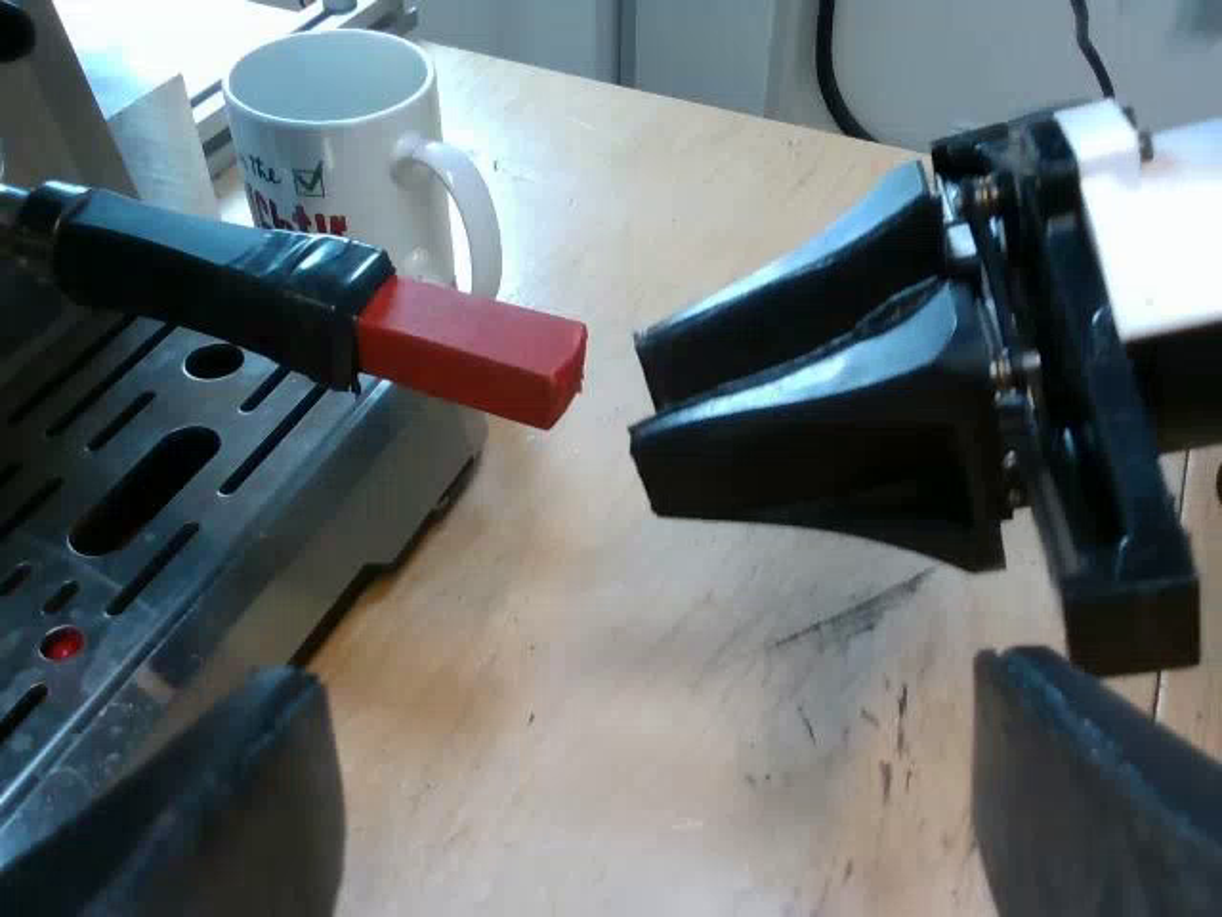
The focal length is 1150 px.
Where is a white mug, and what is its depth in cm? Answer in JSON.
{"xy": [337, 134], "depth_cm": 42.4}
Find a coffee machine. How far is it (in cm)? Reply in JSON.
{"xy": [411, 459], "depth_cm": 38.0}
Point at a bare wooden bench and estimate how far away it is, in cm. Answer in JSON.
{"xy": [669, 652], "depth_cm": 37.6}
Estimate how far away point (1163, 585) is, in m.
0.167
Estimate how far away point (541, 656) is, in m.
0.374
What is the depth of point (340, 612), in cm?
38.4
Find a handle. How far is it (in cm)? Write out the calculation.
Pixel: (212, 266)
Edges: (267, 356), (308, 235)
Size in the image = sqrt((308 - 267)**2 + (356 - 235)**2) = 128 px
Physical size ~ 2.8 cm
Depth = focal length * physical size / size in the image = 1150 * 2.8 / 128 = 25.2 cm
